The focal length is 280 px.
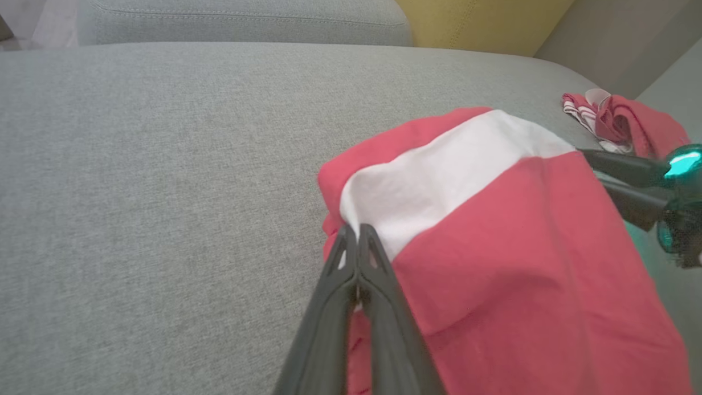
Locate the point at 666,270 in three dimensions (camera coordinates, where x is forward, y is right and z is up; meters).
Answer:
(0.217, 0.270, -0.062)

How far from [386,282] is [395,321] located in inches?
0.49

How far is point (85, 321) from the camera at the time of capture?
4.59 inches

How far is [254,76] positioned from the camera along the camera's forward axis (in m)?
0.251

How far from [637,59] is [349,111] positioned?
69.1cm

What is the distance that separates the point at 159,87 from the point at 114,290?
162 mm

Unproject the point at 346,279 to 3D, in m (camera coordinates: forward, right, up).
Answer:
(0.077, -0.001, -0.023)

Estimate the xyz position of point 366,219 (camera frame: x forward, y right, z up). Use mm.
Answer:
(105, 6, -8)

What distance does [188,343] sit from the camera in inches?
4.77

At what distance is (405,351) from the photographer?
2.27 inches

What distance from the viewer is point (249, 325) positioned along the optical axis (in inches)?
5.14

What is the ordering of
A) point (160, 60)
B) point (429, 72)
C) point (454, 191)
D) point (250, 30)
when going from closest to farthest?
point (454, 191) → point (160, 60) → point (429, 72) → point (250, 30)

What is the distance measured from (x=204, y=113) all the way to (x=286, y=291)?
0.147 meters

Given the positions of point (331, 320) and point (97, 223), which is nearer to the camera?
point (331, 320)

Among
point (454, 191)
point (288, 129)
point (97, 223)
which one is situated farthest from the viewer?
point (288, 129)

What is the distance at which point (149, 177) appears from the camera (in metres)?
0.164

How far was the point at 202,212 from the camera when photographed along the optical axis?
15.8cm

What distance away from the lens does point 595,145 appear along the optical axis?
1.035 feet

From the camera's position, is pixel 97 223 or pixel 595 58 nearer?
pixel 97 223

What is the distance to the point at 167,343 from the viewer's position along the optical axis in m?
0.119

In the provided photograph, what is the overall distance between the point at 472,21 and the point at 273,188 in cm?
56.1

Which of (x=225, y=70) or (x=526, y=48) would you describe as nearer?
(x=225, y=70)

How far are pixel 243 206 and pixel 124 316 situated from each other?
0.076m
